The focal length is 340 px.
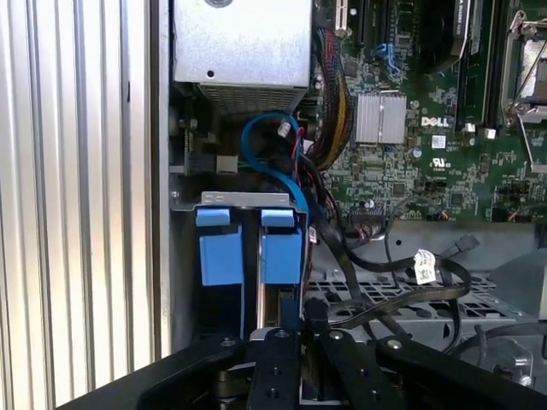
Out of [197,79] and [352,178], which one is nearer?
[197,79]

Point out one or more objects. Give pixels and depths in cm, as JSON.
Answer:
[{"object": "power supply box", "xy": [242, 43], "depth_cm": 15.2}, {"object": "disk", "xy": [280, 259], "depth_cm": 17.4}]

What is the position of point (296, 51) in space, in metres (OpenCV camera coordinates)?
(0.010, -0.072, 0.154)

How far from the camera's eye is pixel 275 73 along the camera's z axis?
15.5cm

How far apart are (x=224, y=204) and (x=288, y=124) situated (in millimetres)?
84

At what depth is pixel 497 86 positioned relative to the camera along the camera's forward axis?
295 mm

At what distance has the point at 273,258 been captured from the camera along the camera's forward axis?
174 mm

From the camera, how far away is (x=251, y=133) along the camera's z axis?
0.237 meters

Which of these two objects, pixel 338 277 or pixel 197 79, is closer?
pixel 197 79

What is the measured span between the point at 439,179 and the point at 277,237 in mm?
212

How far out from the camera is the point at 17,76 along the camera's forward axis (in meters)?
0.299

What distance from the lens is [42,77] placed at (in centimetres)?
30.1

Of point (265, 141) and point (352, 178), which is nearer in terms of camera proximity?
point (265, 141)

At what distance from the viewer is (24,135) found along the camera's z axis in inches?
12.01

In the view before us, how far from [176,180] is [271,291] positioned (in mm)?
77

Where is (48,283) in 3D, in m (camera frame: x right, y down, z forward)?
(-0.219, 0.072, 0.324)

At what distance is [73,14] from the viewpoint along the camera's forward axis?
29.8cm

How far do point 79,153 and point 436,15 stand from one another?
1.064 ft
